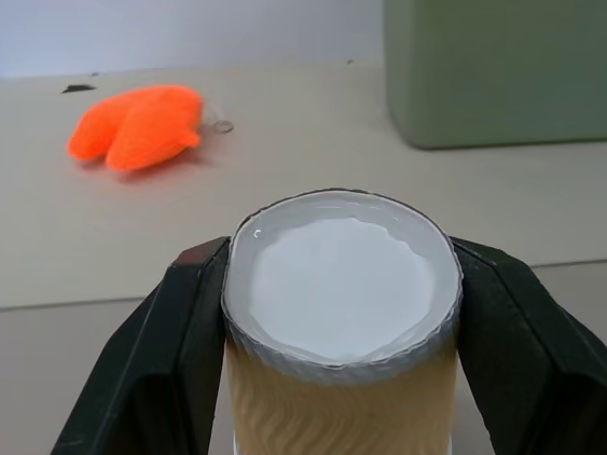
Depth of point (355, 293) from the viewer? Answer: ~8.4 cm
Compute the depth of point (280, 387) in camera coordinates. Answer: ~7.8 cm
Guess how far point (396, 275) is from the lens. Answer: ~8.7 cm
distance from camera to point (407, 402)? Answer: ~8.0 cm
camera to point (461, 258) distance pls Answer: ~8.8 cm
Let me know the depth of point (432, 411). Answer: ~8.8 cm
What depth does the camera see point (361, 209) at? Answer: ~10.3 cm
